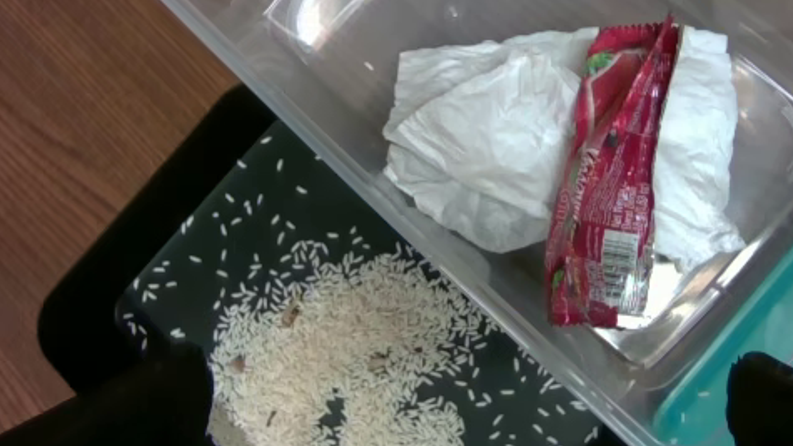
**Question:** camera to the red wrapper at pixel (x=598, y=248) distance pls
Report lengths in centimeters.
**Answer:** Approximately 23.9 centimeters

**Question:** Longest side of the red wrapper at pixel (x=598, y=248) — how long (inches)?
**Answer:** Approximately 5.0 inches

